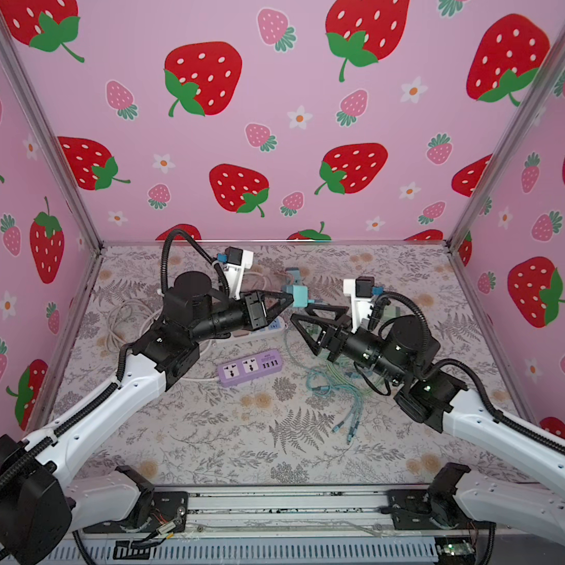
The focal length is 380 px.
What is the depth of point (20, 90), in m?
0.858
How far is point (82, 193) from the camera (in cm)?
110.8
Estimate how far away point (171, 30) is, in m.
0.817
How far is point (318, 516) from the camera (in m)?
0.757
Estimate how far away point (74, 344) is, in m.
1.010
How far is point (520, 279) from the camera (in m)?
0.969
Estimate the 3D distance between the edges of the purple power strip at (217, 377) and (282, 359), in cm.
16.6
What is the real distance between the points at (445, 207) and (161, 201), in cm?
88.3
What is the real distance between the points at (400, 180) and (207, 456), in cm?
90.9
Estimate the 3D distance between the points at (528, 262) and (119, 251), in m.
1.164
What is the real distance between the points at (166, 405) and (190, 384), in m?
0.073
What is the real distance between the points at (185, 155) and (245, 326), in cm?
60.1
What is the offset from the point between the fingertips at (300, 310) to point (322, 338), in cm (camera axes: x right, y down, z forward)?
2.9, 4.2, -6.2
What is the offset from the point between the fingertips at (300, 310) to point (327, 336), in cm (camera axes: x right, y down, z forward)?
3.5, 3.5, -7.7
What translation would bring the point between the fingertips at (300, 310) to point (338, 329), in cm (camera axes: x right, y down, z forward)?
5.0, 2.3, -8.8
